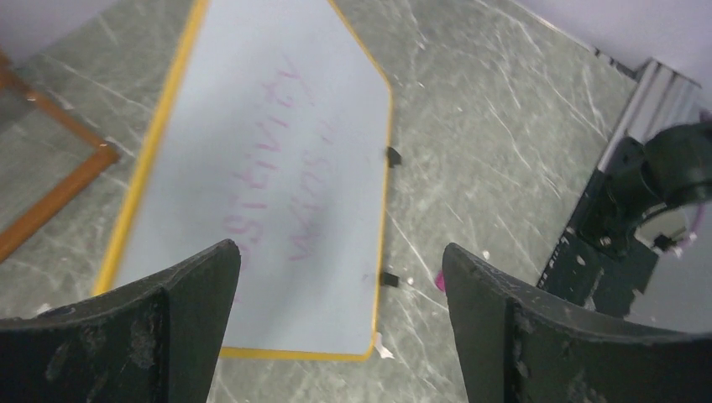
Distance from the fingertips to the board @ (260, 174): 13.4 cm.
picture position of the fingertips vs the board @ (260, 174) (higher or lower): Lower.
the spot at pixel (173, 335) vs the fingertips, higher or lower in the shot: Lower.
